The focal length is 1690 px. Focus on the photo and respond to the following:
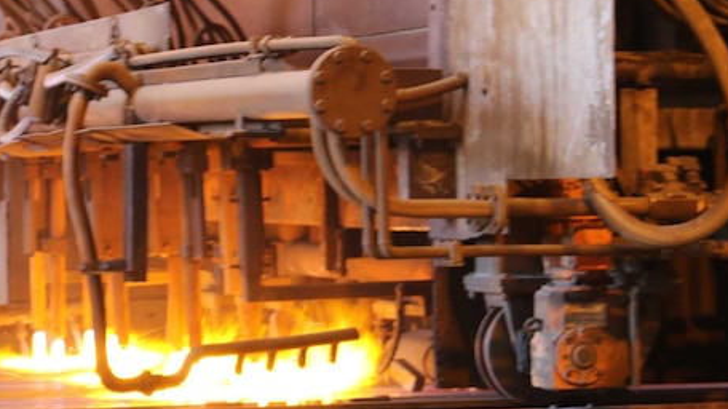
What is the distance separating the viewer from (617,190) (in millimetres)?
4971

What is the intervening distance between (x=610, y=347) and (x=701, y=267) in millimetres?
768

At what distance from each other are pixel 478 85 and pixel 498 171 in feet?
0.88

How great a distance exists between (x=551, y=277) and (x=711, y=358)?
88cm

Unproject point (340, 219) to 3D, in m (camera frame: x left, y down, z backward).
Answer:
(0.09, 0.06, -6.28)

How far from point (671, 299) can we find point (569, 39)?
1.29 metres

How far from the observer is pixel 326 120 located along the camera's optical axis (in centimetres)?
460

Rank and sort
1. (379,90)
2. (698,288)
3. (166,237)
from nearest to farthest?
(379,90) < (698,288) < (166,237)

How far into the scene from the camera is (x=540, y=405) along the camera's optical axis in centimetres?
537

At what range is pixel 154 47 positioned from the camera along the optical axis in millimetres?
5812

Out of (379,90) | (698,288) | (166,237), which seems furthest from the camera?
(166,237)

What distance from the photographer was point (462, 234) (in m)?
5.00

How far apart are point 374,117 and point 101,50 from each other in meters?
1.89

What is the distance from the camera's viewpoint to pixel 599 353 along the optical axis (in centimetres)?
502

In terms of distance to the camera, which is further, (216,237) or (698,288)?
(216,237)

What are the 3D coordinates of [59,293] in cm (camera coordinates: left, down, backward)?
(145, 42, -800)

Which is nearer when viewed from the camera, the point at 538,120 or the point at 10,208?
the point at 538,120

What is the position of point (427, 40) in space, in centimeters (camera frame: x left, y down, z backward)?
(-20, -53, -548)

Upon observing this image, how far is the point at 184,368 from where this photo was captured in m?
5.74

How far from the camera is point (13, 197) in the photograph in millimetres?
8230

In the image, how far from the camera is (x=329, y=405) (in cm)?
523

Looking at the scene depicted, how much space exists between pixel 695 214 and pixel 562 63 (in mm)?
604

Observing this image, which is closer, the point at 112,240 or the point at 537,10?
the point at 537,10
